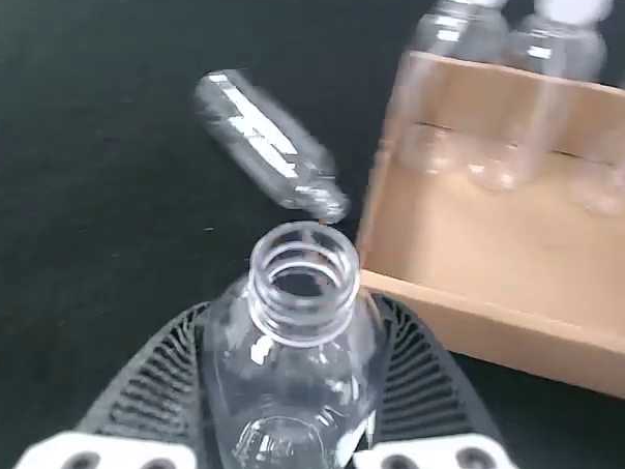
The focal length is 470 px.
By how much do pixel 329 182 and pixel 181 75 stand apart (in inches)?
5.41

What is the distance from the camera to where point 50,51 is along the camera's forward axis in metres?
0.318

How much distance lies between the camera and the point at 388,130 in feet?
0.783

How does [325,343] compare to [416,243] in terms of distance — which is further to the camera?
[416,243]

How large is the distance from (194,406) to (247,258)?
0.159m

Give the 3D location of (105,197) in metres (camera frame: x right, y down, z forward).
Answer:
(-0.119, -0.021, 0.270)

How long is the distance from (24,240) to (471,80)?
0.828ft

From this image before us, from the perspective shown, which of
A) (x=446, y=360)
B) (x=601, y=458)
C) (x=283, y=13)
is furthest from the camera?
(x=283, y=13)

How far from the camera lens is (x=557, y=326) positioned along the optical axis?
18.3cm

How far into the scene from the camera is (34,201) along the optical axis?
0.270m

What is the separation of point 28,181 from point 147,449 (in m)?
0.252

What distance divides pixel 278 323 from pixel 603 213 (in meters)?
0.230

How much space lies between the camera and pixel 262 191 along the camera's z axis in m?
0.268

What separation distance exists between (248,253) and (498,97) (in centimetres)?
15.1

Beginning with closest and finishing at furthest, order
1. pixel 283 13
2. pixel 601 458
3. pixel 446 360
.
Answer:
pixel 446 360
pixel 601 458
pixel 283 13

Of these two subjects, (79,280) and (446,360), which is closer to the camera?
(446,360)

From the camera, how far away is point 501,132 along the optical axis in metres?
0.251

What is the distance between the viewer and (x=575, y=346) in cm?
18.5

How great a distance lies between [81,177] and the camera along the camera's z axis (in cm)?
27.6

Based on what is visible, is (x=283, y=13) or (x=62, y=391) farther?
(x=283, y=13)

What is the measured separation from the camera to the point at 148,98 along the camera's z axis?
0.300m

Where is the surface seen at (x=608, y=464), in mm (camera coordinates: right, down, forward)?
(128, 99, 203)

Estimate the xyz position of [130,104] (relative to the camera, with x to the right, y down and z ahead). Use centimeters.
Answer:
(-11.5, -8.3, 29.9)
